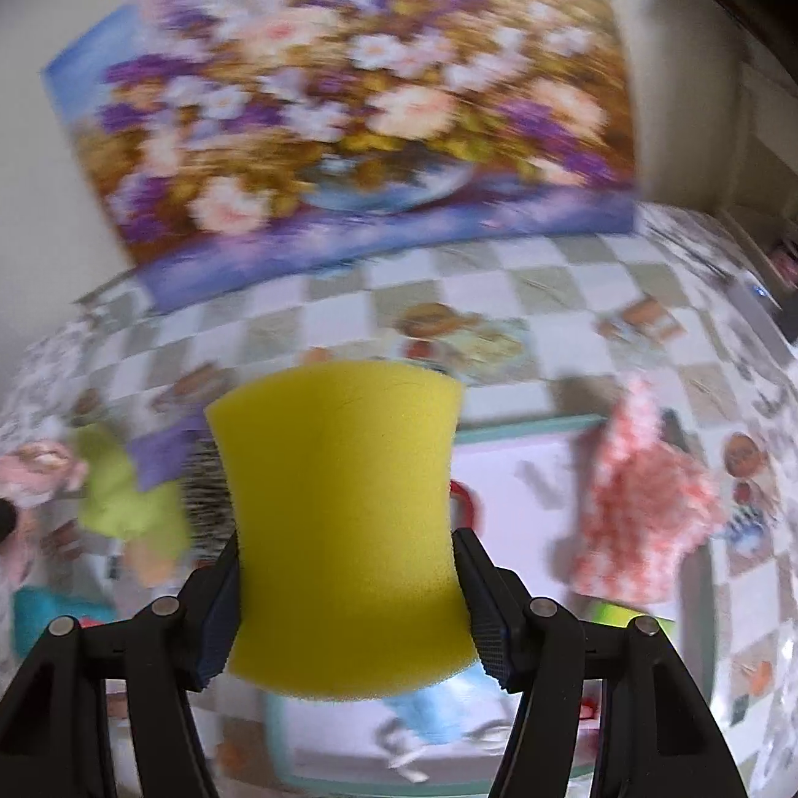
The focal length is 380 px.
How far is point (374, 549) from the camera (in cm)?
8.5
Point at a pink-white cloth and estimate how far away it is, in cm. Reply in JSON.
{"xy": [651, 503], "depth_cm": 16.2}
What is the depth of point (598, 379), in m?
0.247
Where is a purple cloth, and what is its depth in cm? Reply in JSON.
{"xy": [160, 455], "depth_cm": 29.0}
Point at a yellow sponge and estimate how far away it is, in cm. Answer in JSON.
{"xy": [334, 455], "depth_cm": 8.6}
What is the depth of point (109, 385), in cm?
40.5
